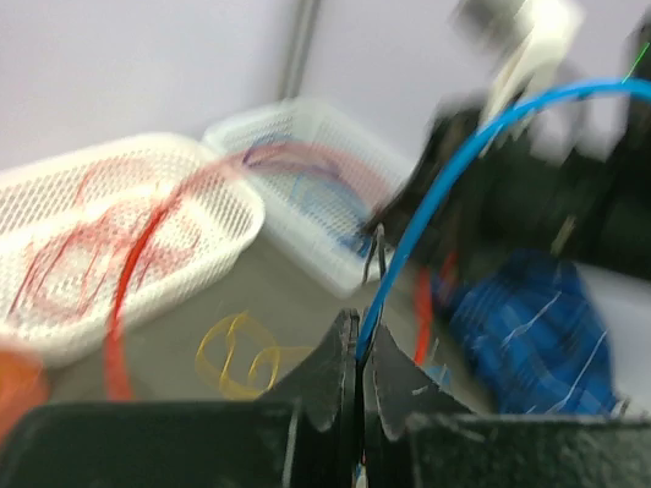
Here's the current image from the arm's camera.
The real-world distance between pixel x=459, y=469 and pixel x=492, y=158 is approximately 216mm.
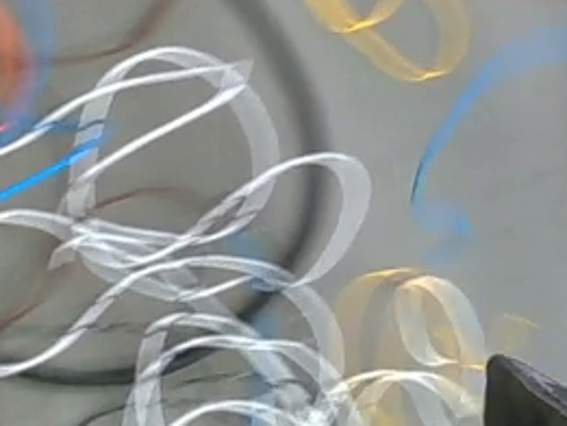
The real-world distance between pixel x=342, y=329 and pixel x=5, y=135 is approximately 192mm.
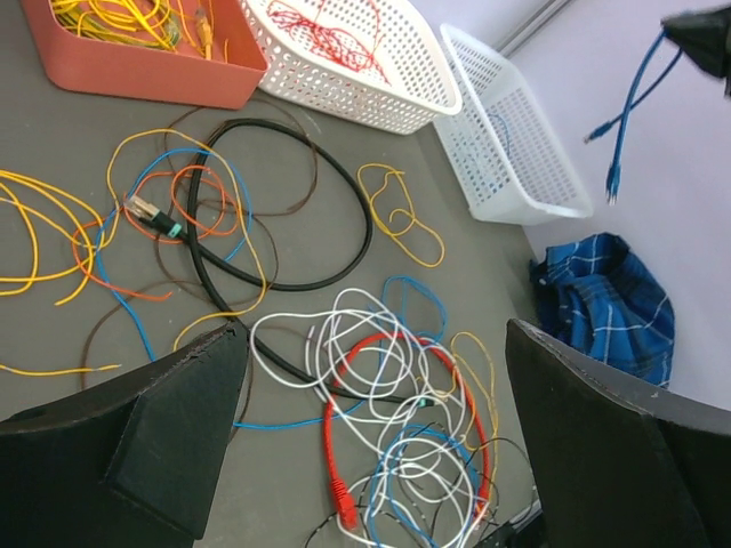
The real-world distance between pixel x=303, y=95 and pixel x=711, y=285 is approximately 644mm.
